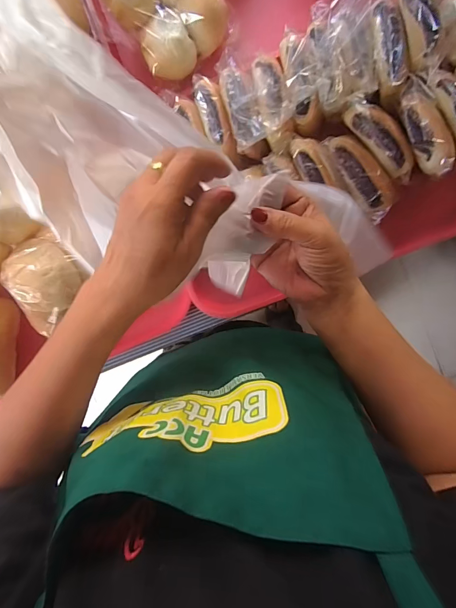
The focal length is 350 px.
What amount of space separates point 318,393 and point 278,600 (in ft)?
0.478

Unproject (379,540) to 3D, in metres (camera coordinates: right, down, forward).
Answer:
(0.077, 0.121, 0.185)

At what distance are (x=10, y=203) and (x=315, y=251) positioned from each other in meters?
0.319

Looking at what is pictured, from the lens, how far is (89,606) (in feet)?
0.579

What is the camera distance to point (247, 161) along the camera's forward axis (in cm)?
44.8

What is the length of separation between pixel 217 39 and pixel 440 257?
1.035m

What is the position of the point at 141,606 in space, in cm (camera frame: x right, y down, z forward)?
(-4.3, 14.7, 17.2)

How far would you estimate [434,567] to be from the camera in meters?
0.174

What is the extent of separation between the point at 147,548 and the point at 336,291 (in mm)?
228

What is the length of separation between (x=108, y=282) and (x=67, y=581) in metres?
0.176

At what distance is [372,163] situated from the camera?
0.423 metres

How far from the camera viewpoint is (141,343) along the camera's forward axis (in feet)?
1.593

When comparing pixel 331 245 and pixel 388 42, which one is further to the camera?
pixel 388 42

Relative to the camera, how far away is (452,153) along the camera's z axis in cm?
40.5

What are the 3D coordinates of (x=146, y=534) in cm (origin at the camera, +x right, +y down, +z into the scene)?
(-4.6, 13.1, 20.0)

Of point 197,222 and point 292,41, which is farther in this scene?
point 292,41

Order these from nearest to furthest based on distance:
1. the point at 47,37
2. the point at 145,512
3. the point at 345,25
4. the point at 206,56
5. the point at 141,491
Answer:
the point at 141,491
the point at 145,512
the point at 47,37
the point at 345,25
the point at 206,56

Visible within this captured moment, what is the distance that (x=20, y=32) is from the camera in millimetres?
242

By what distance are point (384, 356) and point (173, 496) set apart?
0.217 metres

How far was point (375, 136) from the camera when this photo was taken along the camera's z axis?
41.1 cm

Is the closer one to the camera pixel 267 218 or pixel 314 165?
pixel 267 218

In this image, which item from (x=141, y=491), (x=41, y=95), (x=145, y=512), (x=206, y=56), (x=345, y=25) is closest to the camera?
(x=141, y=491)

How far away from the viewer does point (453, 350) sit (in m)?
1.207
